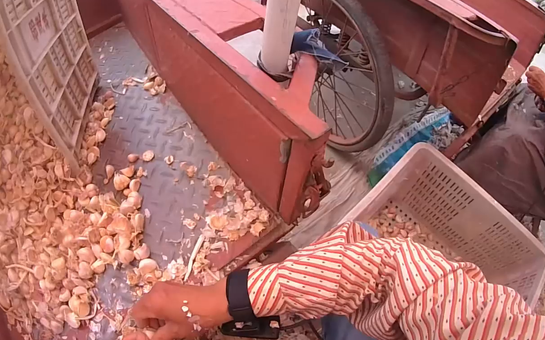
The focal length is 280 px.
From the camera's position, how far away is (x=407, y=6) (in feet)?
1.762

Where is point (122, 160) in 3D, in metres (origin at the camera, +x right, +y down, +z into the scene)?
(-0.318, -0.011, 0.521)

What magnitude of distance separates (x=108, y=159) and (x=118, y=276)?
253 mm

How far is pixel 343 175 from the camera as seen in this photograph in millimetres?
1002

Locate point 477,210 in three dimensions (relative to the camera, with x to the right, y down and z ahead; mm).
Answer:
(563, 133, 610)

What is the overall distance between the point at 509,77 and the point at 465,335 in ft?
3.260

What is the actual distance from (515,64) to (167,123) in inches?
48.63

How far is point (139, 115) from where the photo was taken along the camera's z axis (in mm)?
574

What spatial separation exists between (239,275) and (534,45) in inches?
49.74

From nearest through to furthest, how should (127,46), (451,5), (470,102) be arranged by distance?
(451,5), (470,102), (127,46)

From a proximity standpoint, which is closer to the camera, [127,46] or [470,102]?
[470,102]

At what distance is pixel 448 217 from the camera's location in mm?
725

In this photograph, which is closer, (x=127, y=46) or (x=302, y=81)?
(x=302, y=81)

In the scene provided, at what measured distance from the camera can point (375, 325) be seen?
0.897 feet

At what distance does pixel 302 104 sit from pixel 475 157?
24.48 inches

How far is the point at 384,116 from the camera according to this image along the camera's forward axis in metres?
0.682

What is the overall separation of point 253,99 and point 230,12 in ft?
0.547

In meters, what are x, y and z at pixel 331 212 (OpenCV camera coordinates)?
(0.194, 0.144, 0.909)

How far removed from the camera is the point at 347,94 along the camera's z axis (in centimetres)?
84.5

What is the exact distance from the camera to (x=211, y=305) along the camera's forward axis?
277 millimetres

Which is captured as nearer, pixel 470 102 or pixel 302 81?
pixel 302 81

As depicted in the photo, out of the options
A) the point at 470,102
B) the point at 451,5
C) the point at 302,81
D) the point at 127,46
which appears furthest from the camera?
the point at 127,46

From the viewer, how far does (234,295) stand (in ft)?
0.929
